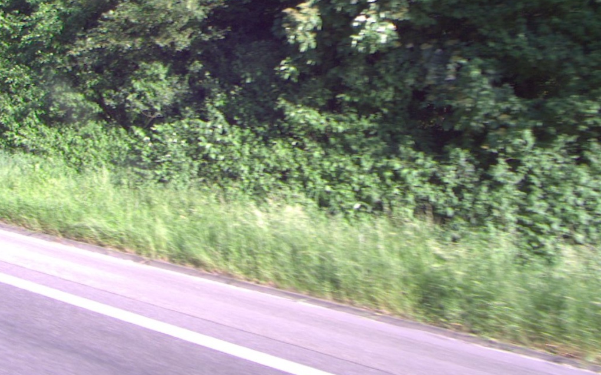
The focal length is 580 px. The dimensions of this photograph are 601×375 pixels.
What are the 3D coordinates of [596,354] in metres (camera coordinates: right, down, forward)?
(3.18, 1.75, 7.08)

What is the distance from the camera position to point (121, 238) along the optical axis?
375 inches

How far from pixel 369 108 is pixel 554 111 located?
3.21 m

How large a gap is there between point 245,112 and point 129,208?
3467mm

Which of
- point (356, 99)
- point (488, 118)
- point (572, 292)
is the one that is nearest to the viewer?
point (572, 292)

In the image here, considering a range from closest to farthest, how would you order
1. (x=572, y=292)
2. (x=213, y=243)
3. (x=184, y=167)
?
(x=572, y=292)
(x=213, y=243)
(x=184, y=167)

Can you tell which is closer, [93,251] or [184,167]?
[93,251]

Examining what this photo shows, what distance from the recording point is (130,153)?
14.0 meters

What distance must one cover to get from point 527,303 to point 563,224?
10.7ft

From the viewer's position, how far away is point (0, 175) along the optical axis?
42.8ft

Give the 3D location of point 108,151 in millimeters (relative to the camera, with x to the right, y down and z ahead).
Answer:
(-4933, -908, 14368)

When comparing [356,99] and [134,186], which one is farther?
[134,186]

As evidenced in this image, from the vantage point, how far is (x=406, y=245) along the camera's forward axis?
983 centimetres

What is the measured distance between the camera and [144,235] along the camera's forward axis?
9.40m

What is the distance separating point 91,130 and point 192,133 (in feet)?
10.9

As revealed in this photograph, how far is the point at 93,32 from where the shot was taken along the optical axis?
526 inches

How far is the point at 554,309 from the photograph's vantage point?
25.0 ft

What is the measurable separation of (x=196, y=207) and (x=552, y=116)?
6.38 metres

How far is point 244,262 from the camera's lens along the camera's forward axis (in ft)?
29.2

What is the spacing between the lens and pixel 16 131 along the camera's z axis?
1573 cm

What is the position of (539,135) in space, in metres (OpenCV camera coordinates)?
(4.27, -0.92, 11.53)

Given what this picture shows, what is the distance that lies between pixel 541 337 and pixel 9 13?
55.0 feet

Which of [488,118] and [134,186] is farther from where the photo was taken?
[134,186]
